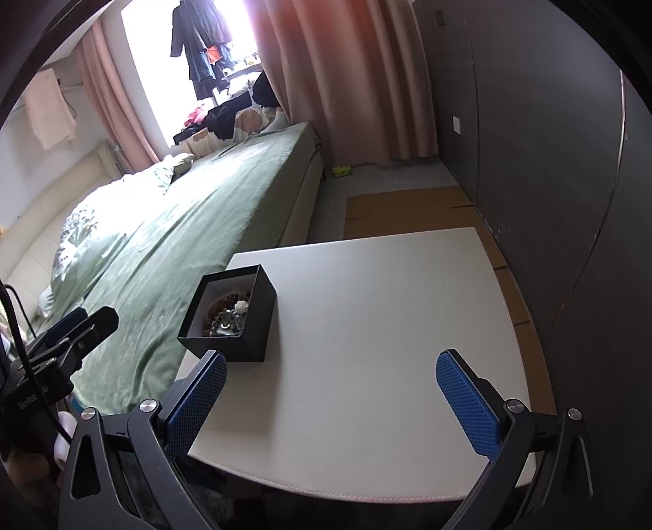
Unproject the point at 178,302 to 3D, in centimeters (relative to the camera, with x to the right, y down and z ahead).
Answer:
(-28.4, 4.1, 41.3)

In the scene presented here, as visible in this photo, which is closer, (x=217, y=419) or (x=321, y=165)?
(x=217, y=419)

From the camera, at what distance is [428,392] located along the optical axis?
0.705 ft

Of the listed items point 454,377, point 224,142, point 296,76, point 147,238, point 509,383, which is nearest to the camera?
point 454,377

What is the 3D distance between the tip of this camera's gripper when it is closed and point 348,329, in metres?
0.167

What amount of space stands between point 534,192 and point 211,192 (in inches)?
42.85

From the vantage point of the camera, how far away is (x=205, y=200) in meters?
0.776

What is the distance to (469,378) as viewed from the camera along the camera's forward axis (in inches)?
3.03

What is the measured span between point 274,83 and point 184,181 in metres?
0.806

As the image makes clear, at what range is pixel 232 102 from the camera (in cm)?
143.3

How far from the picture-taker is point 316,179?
4.335 feet

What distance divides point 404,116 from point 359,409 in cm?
160.2

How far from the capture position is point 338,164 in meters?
1.615

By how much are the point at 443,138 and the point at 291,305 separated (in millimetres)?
1508

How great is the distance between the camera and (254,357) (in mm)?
283

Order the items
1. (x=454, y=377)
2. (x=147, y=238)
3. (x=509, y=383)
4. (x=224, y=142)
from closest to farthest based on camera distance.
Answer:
(x=454, y=377) → (x=509, y=383) → (x=147, y=238) → (x=224, y=142)

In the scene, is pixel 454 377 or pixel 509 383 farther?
pixel 509 383

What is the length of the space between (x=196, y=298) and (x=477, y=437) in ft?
1.157

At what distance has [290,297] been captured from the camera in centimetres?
35.4

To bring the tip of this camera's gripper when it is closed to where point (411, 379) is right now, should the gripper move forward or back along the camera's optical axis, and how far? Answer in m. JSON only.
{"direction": "forward", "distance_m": 0.101}

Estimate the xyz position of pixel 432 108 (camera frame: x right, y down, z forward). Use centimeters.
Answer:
(65.3, -108.4, 121.5)

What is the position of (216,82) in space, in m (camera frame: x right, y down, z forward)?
(-0.967, -1.693, 1.491)

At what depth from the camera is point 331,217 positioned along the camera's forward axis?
1.293 metres

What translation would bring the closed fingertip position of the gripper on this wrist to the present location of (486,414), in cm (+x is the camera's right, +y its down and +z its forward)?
(4.9, 0.6, -7.0)

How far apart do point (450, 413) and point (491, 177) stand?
0.969 meters

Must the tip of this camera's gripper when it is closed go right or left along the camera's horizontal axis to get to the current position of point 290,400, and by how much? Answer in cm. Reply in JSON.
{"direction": "left", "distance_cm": 4.2}

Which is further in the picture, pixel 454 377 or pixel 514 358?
pixel 514 358
